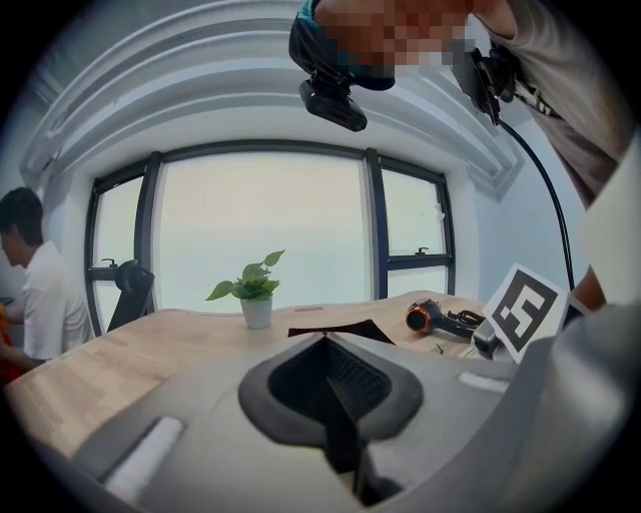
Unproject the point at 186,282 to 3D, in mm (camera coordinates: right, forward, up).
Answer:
(-900, 785, -148)

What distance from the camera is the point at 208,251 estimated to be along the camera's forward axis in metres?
0.824

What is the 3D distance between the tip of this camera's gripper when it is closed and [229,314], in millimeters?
583

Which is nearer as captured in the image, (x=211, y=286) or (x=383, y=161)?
(x=211, y=286)

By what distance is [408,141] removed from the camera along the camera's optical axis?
0.858m

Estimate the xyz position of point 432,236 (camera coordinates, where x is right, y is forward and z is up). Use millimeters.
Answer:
(1016, 1235, 213)

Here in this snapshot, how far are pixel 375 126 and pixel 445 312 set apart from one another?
3.591ft

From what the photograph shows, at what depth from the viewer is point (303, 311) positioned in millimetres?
583

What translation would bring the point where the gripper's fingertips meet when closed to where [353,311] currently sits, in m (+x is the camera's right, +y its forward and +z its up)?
(0.105, 0.456, -0.148)

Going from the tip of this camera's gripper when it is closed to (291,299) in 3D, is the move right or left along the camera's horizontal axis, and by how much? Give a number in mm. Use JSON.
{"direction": "left", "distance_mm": 216}

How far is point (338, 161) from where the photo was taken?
1024 mm

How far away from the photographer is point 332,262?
1.015 m

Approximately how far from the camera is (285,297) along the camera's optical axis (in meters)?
0.943

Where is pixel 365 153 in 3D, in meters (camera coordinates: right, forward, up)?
(0.320, 1.014, 0.825)

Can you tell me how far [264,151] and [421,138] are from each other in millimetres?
1144

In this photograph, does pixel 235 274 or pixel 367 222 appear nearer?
pixel 235 274

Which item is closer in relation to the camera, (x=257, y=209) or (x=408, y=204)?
(x=257, y=209)

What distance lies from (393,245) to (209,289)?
4.396ft

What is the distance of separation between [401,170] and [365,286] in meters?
1.014

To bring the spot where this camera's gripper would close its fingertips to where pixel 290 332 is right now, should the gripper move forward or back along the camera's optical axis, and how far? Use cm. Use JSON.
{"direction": "forward", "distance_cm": 28.9}

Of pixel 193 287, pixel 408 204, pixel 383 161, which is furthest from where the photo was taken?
pixel 408 204

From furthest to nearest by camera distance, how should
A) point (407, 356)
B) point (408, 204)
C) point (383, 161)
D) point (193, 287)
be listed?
1. point (408, 204)
2. point (383, 161)
3. point (193, 287)
4. point (407, 356)

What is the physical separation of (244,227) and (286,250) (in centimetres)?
30.7

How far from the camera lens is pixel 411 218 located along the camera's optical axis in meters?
1.165

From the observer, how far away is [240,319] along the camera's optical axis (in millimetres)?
483

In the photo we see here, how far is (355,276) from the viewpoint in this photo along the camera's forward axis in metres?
1.060

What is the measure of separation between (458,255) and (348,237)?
1139 millimetres
